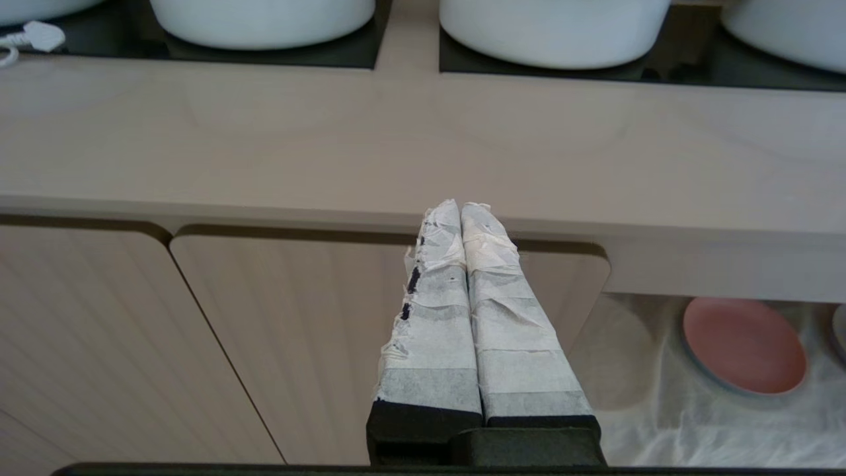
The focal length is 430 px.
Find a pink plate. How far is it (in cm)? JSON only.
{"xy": [743, 344], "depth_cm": 75.9}
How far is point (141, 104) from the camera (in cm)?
41.9
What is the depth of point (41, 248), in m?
0.353
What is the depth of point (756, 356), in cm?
74.4
